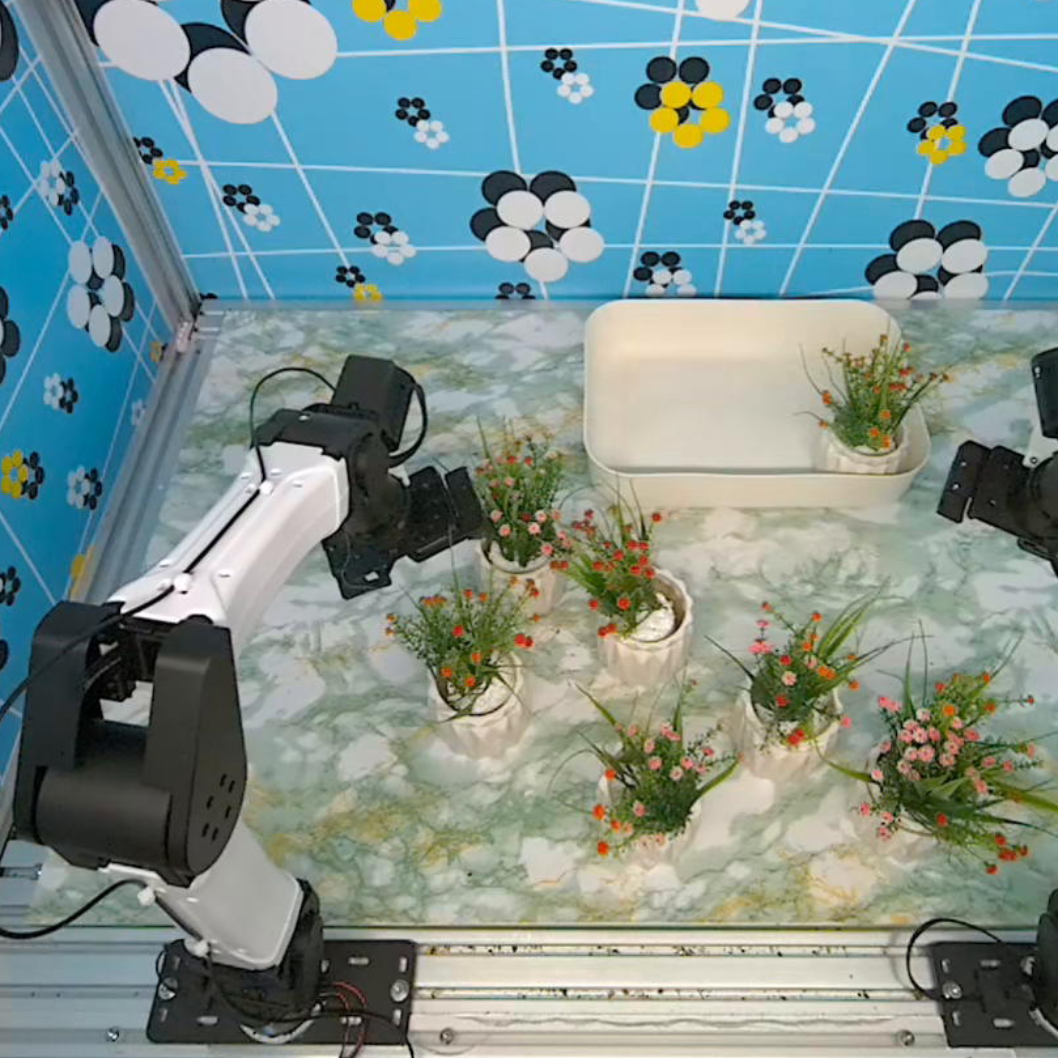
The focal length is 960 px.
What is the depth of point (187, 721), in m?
0.46
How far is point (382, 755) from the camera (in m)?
0.88
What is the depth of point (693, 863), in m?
0.82
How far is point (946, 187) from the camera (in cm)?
112.4
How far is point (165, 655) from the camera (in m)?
0.46
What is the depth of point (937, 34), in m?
0.99
